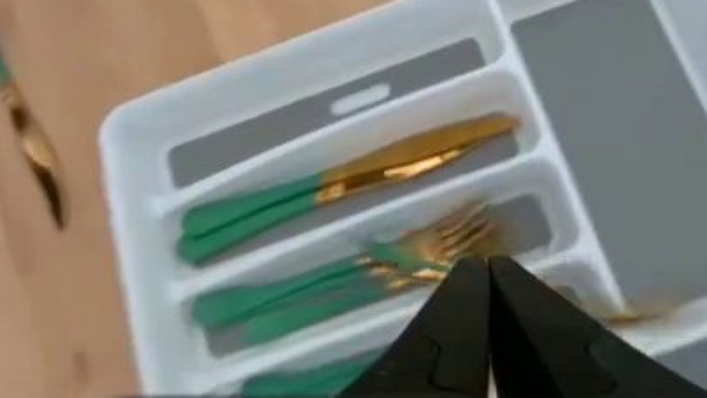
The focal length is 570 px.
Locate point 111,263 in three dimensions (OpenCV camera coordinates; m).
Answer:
(-0.163, 0.044, 0.413)

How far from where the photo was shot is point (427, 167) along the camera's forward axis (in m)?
0.37

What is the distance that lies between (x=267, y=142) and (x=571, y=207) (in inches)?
8.17

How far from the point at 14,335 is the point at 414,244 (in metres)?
0.28

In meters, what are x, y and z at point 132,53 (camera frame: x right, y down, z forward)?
(-0.164, -0.110, 0.450)

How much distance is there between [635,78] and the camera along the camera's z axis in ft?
1.15

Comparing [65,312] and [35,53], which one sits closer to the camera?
[65,312]

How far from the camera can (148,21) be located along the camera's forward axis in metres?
0.45

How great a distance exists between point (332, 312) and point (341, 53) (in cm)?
16.7

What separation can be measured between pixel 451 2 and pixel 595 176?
0.469 feet

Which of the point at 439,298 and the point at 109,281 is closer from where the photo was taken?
the point at 439,298

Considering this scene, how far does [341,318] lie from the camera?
0.36 m

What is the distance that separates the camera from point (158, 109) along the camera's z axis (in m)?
0.39

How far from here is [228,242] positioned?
15.23 inches

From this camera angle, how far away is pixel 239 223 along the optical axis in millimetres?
389

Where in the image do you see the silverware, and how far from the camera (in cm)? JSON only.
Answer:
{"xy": [376, 277], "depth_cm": 35.9}

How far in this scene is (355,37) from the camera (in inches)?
14.42
